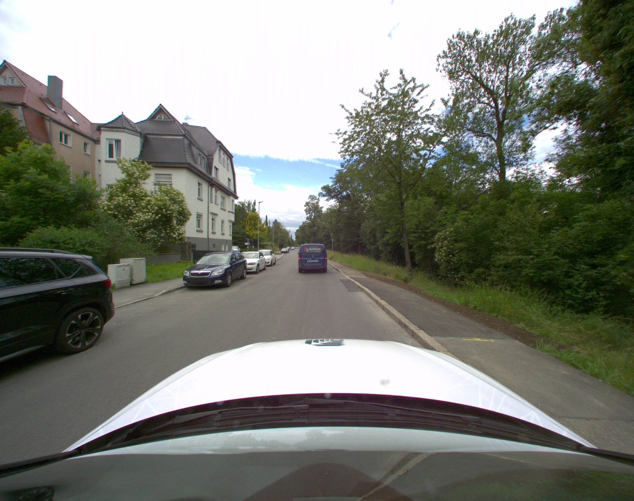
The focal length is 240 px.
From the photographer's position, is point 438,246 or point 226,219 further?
point 226,219

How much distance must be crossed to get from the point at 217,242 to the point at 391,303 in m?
28.4

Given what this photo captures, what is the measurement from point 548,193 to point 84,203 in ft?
80.1

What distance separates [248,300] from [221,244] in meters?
27.6

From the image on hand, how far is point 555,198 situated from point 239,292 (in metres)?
15.4

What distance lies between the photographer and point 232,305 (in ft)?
20.9

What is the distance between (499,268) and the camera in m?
13.0

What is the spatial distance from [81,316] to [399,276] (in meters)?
15.1

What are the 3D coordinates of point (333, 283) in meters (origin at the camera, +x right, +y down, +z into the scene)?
(0.51, 1.48, 10.42)

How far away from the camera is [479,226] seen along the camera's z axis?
1513cm

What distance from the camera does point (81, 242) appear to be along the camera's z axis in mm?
9313

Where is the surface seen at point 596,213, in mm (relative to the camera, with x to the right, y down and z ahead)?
(7962, -1006, 6864)

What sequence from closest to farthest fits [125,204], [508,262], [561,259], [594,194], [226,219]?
[594,194], [561,259], [508,262], [125,204], [226,219]

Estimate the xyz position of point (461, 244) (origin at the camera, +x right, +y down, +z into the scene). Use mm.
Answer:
(9072, -296, 15365)

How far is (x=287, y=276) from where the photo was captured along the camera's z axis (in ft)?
43.1

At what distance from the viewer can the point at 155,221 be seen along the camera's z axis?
1681 centimetres

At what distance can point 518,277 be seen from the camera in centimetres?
1174

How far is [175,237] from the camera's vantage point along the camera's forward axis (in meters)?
17.6

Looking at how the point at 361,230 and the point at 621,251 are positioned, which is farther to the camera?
the point at 361,230

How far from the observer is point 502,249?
49.4ft

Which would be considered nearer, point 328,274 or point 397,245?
point 328,274

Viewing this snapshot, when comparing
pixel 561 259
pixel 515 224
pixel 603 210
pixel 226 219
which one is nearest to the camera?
pixel 603 210

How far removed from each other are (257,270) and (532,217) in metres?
15.1
